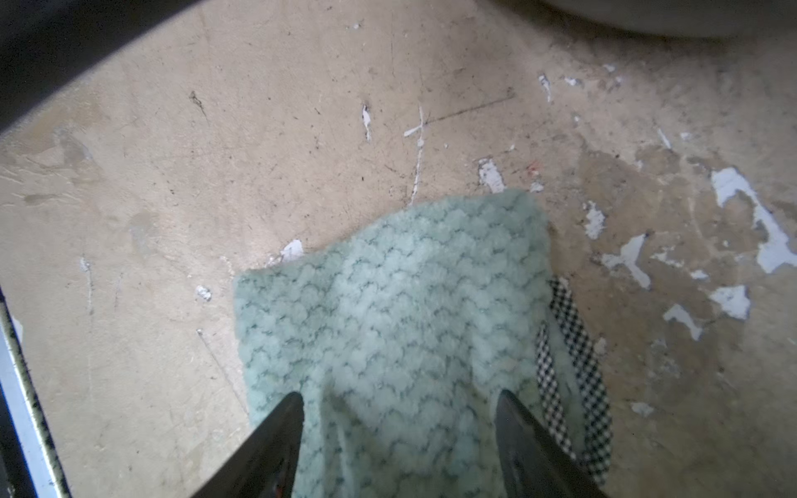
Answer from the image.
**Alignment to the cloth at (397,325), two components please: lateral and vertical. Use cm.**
0.1 left / 1.5 up

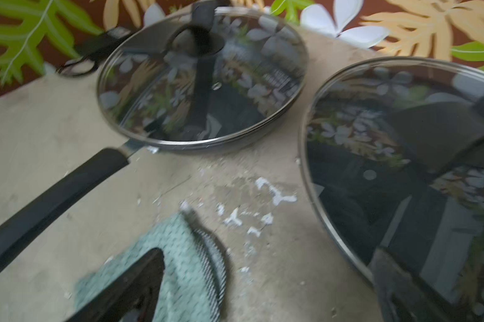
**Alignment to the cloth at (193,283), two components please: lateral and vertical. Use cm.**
8.0 left / 14.6 down

